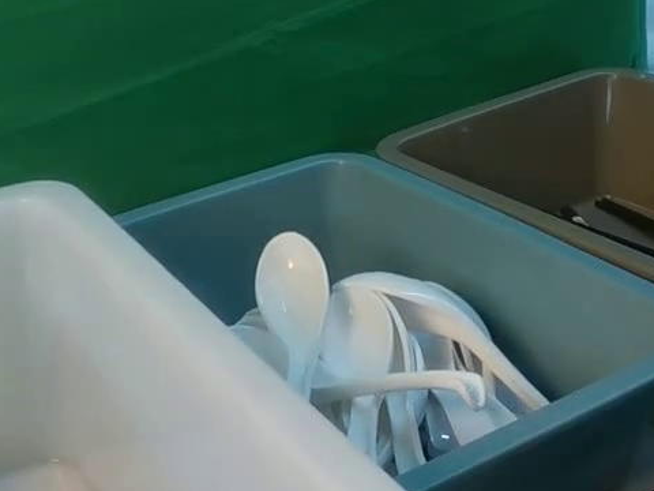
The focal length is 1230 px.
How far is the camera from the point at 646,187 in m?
0.885

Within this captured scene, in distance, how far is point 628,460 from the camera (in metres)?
0.575

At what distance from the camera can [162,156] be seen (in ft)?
2.369

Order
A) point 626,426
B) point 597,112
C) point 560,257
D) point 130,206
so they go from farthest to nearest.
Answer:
point 597,112, point 130,206, point 560,257, point 626,426

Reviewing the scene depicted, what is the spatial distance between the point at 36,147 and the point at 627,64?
1.610ft

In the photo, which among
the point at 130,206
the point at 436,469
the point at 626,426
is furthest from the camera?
the point at 130,206

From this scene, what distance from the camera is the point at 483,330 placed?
65.2 cm

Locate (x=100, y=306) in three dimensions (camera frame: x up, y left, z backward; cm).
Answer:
(-2.7, 9.9, -53.6)

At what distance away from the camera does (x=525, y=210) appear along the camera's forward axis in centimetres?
69.3

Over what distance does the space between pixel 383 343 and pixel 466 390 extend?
0.077 metres

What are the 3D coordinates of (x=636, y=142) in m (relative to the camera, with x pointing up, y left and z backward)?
(0.073, -0.221, -0.885)

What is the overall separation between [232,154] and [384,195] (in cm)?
9.7

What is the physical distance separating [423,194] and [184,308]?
264 mm

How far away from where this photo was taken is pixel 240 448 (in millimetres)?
432

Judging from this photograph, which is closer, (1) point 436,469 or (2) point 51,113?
(1) point 436,469

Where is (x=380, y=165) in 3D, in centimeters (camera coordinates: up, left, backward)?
(4.9, -3.3, -75.5)

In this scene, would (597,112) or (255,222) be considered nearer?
(255,222)

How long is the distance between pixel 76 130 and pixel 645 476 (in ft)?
1.157

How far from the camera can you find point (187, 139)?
0.729 m

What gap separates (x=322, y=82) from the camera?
77.6 centimetres

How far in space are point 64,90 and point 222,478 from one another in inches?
11.70

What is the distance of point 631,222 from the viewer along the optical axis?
869 millimetres
